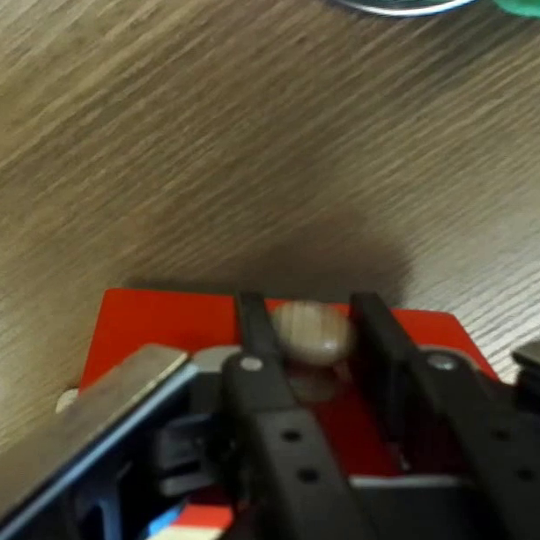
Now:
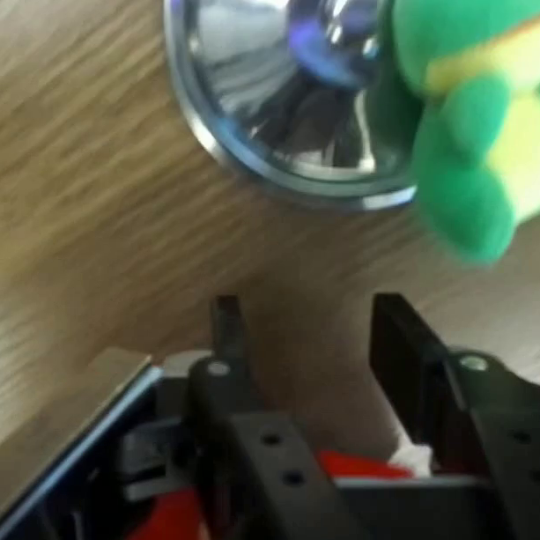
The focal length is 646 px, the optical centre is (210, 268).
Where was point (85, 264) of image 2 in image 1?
[211, 15]
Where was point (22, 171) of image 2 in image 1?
out of view
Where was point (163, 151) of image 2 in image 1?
out of view
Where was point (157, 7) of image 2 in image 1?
out of view
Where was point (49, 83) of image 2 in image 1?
out of view
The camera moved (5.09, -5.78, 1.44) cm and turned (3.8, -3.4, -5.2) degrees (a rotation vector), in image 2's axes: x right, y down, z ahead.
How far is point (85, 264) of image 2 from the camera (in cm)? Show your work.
Same point in image 1: (211, 15)
Lens distortion: small
Without the rotation = (211, 15) rotated by (-3.8, 3.4, 5.2) degrees = (269, 65)
Disparity in y = 65 - 264 = -199 px
Pixels from centre = 65 - 268 = -203 px
Depth = (focal length · move down - pixels from centre · move ahead) / disparity = (646 · (-5.78) - (-203) · 1.44) / (-199) = (-3733.88 - (-292.32)) / (-199) = -3441.56 / (-199) = 17.3 cm
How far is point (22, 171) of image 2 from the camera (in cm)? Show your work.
Same point in image 1: out of view, so can't triangulate
Estimated depth ≈ 16.6 cm
